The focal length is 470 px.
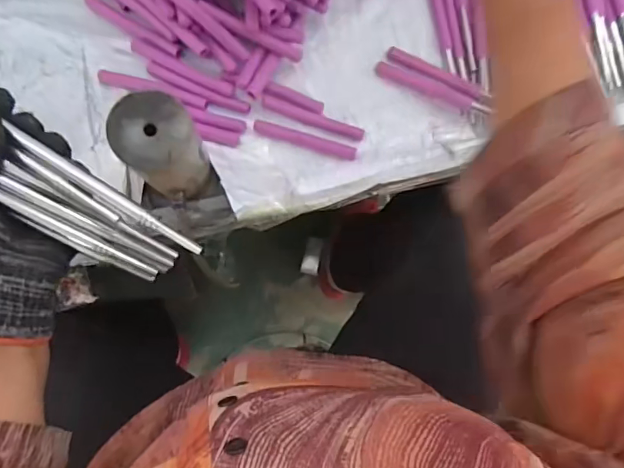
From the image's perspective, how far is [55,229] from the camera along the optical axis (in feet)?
0.976

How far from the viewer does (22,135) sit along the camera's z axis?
0.930 feet

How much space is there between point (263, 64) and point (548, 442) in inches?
15.96

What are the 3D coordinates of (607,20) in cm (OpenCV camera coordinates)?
(30.5, -21.9, 47.4)

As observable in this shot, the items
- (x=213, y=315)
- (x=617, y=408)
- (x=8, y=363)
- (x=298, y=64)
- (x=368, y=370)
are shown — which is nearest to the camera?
(x=617, y=408)

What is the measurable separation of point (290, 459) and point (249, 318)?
76.5 centimetres

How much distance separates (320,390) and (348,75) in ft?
1.077

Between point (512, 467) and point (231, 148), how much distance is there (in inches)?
14.60

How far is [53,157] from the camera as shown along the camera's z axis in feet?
0.944

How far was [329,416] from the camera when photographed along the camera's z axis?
27.7 centimetres

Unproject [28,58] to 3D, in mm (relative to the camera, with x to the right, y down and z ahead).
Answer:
(-278, -172, 477)

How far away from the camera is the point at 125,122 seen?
13.81 inches

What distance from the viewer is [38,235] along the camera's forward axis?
0.976ft

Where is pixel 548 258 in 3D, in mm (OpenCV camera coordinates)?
(141, 15, 271)

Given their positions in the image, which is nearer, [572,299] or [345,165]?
[572,299]

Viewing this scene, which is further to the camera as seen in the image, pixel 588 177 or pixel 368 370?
pixel 368 370

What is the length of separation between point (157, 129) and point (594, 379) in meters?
0.323

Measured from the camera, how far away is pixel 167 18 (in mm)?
445

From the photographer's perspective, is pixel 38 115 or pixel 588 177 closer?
pixel 588 177

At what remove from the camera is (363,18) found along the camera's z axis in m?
0.497

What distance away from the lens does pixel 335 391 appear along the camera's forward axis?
31.4 cm

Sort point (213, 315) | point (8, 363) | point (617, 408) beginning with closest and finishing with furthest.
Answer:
point (617, 408)
point (8, 363)
point (213, 315)

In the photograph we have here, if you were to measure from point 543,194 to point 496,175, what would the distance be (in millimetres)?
33
